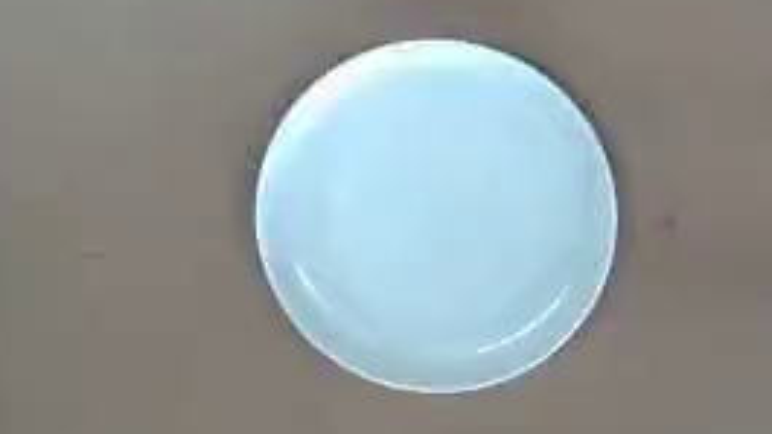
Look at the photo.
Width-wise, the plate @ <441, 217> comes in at 18.7cm.
